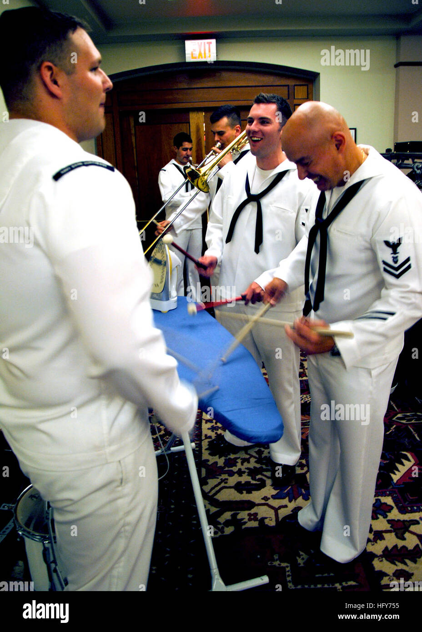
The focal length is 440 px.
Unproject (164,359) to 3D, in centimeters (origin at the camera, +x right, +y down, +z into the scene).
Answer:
(-9, 8, 86)

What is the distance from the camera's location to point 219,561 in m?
1.89

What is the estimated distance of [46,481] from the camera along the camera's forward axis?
0.94 metres

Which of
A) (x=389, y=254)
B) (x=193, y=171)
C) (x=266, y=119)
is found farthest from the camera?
(x=193, y=171)

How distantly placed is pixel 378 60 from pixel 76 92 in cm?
586

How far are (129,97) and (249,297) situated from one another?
4656mm

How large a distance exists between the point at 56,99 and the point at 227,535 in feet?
6.15

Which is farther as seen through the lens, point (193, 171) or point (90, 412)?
point (193, 171)

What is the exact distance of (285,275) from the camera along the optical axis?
2.03 metres

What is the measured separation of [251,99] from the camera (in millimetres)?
5727

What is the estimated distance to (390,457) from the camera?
258cm

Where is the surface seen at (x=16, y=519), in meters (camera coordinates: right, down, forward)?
(-0.61, 0.64, 1.41)

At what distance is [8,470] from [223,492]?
4.10ft

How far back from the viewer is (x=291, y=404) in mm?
2414

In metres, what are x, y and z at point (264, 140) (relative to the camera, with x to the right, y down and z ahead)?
(0.27, -0.90, 2.28)

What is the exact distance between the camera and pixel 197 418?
311cm

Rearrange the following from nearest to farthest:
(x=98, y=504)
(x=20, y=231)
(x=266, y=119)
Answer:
(x=20, y=231)
(x=98, y=504)
(x=266, y=119)

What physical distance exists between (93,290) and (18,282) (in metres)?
0.18

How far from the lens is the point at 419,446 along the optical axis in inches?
106

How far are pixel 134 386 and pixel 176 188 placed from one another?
14.8ft

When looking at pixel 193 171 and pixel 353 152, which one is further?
pixel 193 171

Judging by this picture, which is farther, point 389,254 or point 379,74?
point 379,74
